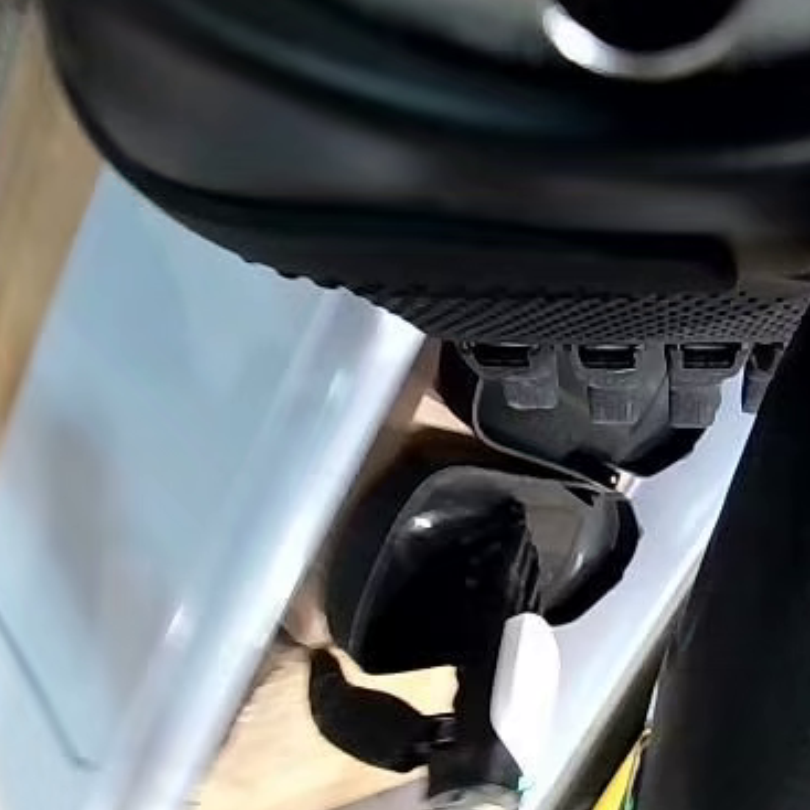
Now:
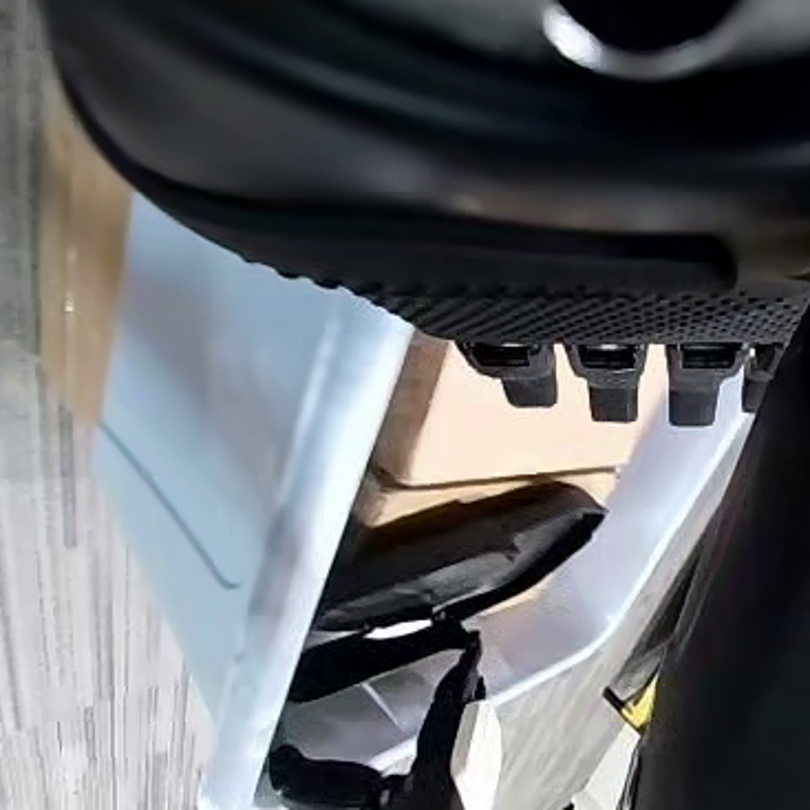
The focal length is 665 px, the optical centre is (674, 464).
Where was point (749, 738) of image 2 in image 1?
on the gripper
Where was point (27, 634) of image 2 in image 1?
out of view
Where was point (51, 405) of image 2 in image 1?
out of view
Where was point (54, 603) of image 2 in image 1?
out of view
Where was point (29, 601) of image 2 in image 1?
out of view
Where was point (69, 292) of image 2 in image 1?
out of view
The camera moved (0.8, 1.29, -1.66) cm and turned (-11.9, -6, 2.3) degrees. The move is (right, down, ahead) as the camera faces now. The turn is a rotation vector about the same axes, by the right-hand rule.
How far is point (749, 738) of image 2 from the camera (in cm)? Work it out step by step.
Same point in image 1: it moves with the camera, so can't triangulate
Depth ≈ 6.5 cm
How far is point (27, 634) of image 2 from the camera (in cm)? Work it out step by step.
Same point in image 1: out of view, so can't triangulate
Depth ≈ 67.6 cm
